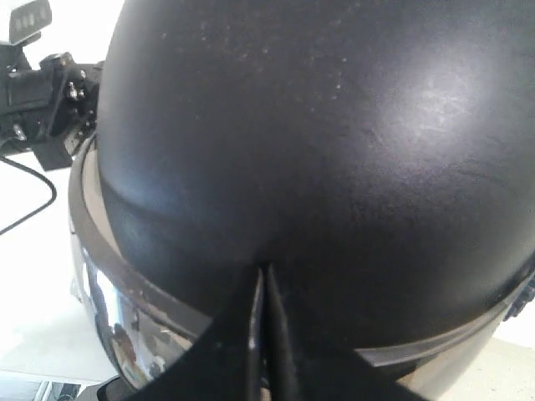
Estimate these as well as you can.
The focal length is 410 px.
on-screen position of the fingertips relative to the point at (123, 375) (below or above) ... above
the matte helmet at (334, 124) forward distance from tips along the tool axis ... 6 mm
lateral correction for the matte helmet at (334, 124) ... 19 mm right
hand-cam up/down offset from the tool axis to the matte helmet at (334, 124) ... 48 mm up
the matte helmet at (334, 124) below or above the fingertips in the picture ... above
